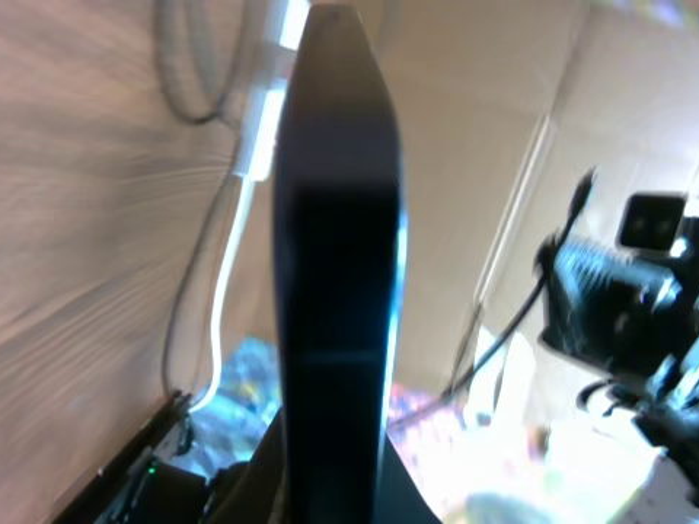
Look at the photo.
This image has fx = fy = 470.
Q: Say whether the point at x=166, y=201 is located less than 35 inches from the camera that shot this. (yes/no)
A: Yes.
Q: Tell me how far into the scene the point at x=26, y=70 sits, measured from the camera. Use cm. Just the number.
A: 20.6
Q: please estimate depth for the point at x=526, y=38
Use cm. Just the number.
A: 87.1
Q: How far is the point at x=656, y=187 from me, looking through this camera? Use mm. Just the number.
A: 898
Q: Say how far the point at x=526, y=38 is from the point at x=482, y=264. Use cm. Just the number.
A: 42.6
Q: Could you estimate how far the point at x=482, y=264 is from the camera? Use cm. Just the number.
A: 95.6
